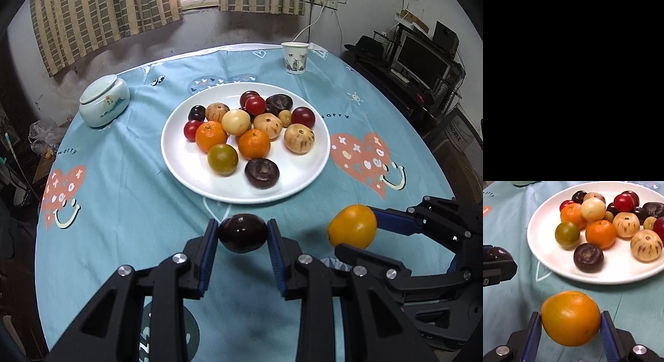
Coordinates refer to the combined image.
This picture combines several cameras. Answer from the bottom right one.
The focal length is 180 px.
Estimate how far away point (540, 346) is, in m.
0.20
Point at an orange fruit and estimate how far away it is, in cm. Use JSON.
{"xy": [571, 318], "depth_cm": 10.3}
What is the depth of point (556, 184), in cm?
43.4
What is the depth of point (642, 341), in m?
0.18
